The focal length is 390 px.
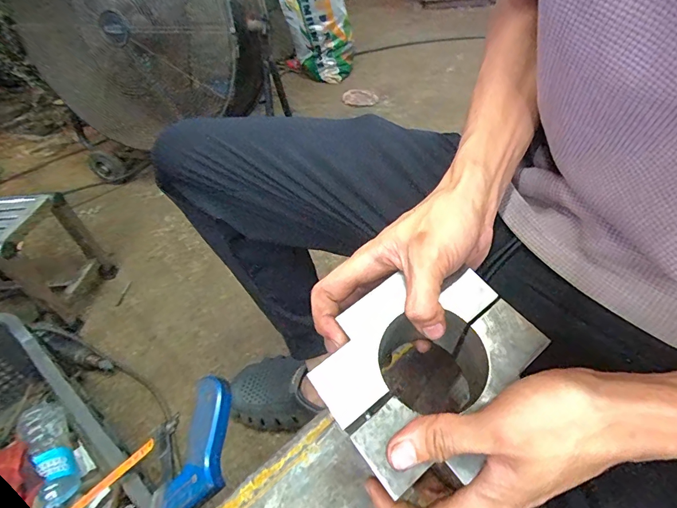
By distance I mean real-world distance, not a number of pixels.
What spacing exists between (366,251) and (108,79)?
1212 mm

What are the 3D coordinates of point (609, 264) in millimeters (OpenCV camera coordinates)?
(196, 8, 271)

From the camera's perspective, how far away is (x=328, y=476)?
1.164 feet

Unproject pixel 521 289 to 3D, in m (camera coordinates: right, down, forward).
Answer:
(0.142, 0.027, 0.295)

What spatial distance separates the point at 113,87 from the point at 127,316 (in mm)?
714

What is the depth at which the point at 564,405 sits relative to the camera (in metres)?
0.18

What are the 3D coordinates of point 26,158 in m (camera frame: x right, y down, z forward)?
(-1.143, -0.355, 1.542)

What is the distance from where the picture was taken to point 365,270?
0.882ft

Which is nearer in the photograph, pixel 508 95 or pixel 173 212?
pixel 508 95

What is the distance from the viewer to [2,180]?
4.801ft

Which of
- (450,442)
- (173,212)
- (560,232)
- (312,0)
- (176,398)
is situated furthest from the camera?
(312,0)

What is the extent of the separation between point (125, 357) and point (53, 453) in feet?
0.76

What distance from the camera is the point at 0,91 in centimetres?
162.6

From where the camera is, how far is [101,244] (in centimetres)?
112.1

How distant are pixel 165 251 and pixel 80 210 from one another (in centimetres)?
36.1

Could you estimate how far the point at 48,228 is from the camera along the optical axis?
3.645 feet

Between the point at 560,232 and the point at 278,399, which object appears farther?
the point at 278,399

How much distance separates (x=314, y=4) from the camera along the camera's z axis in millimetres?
1599

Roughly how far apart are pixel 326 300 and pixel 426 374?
0.629ft

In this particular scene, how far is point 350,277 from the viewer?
27.1 centimetres

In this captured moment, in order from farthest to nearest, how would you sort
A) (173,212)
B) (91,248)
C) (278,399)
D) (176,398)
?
(173,212) → (91,248) → (176,398) → (278,399)

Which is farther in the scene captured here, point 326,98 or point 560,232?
point 326,98

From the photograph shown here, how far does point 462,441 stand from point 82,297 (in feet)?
3.34
